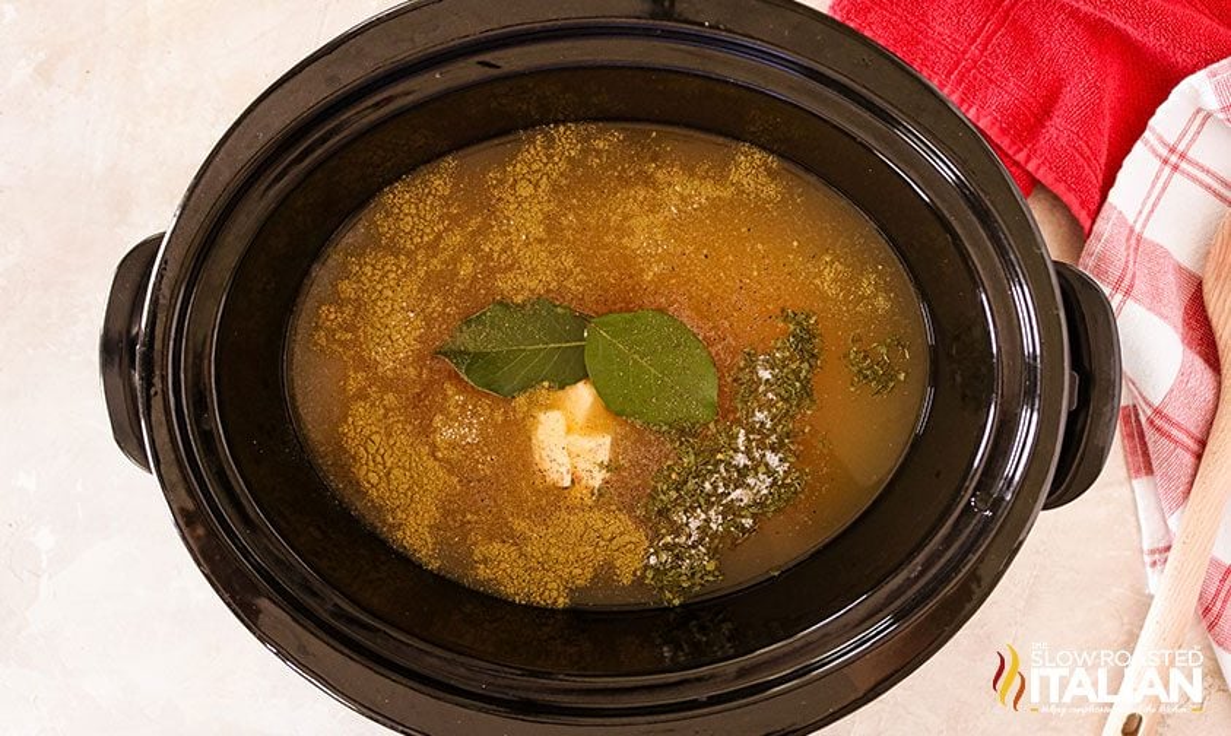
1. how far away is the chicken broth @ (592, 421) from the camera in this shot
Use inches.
24.4 inches.
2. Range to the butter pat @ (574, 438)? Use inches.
24.4 inches.
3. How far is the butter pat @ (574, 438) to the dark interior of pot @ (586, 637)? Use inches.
2.9 inches.
